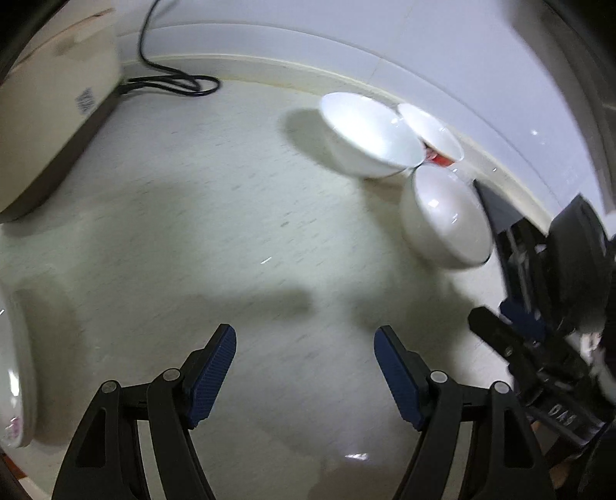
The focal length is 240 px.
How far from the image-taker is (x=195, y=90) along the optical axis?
243mm

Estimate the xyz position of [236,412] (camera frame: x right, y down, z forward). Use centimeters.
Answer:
(-4.5, 9.8, 12.8)

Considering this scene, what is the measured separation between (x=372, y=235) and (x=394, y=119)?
0.496 feet

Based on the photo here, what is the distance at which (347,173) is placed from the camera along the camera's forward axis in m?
0.244

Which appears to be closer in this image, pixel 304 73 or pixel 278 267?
pixel 278 267

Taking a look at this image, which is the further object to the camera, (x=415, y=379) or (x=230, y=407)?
(x=230, y=407)

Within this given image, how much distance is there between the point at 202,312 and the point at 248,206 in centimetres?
9.7

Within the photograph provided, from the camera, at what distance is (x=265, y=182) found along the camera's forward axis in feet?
0.684

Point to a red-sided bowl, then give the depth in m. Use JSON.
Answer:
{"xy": [433, 133], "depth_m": 0.279}

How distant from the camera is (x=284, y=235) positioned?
0.630 feet

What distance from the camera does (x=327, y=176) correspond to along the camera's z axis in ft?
0.764

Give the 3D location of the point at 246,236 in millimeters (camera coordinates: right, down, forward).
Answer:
(-46, -20, 181)

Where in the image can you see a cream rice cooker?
(50, 104)

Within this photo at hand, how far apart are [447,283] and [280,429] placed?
0.212 m

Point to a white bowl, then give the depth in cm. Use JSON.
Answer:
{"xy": [370, 137], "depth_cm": 26.0}

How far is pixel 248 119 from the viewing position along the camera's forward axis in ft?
0.795

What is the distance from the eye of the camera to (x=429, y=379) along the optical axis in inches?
2.65

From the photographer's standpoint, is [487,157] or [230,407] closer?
[230,407]

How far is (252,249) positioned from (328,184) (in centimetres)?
10.7

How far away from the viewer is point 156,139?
19.7cm
